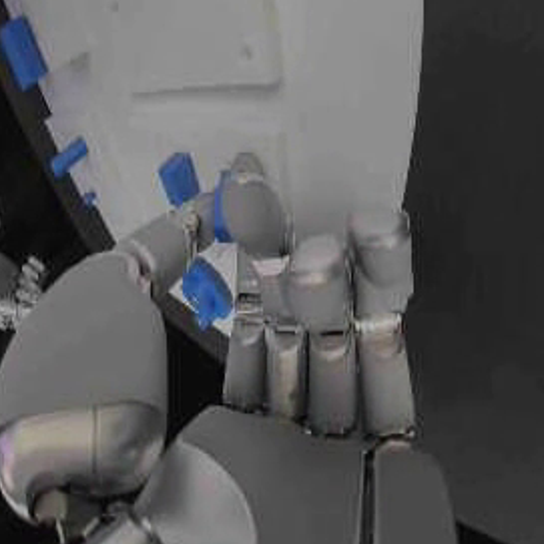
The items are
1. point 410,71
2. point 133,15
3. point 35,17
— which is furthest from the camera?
point 35,17

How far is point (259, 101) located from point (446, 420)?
20.9 centimetres

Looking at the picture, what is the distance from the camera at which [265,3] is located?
7.8cm

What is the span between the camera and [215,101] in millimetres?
121

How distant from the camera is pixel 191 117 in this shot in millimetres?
129

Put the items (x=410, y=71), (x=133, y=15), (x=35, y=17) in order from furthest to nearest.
1. (x=35, y=17)
2. (x=133, y=15)
3. (x=410, y=71)

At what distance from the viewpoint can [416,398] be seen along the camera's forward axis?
17.8 centimetres

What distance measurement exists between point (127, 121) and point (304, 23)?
14.2 cm

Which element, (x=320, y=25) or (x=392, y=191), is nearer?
(x=320, y=25)

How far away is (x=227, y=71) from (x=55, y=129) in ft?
0.84

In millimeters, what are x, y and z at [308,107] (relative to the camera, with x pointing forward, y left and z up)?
(103, -16, 52)

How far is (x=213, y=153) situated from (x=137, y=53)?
6.1 centimetres

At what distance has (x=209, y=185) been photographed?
14.8cm

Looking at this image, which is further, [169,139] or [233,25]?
[169,139]

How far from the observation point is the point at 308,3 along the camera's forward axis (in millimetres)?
77

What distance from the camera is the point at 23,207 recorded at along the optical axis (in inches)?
24.16

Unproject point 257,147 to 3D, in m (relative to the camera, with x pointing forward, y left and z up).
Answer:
(0.115, 0.005, 0.043)

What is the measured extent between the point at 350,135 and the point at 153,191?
156mm

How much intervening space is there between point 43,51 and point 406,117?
0.866 ft

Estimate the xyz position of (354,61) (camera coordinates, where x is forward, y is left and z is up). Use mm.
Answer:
(84, -31, 57)

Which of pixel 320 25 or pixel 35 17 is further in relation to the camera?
pixel 35 17

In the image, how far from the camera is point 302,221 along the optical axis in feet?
0.47

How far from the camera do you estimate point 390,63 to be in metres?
0.08
